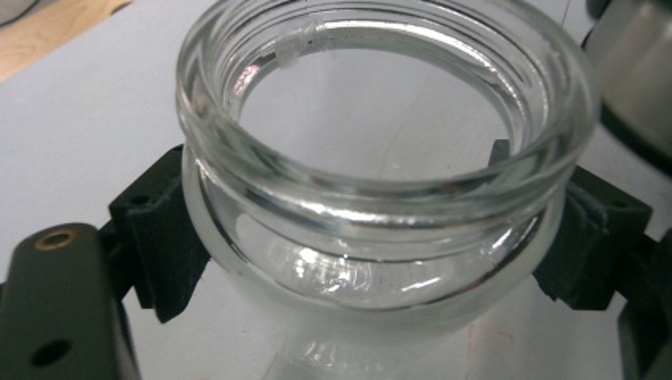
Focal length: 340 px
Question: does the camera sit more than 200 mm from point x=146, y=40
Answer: yes

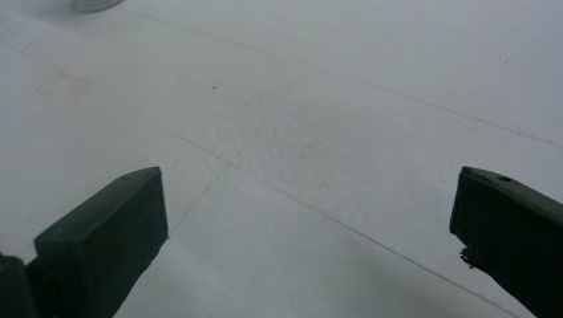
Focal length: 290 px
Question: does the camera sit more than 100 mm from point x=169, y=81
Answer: yes

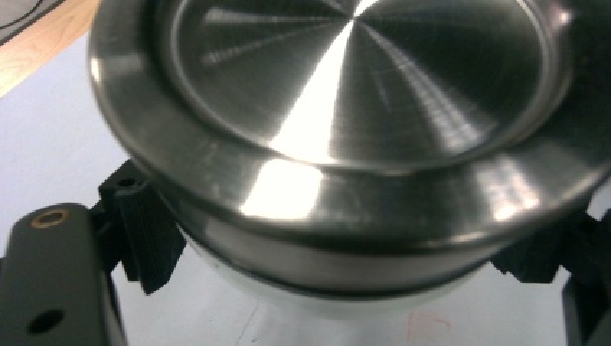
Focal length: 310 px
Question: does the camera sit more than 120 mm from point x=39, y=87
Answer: yes

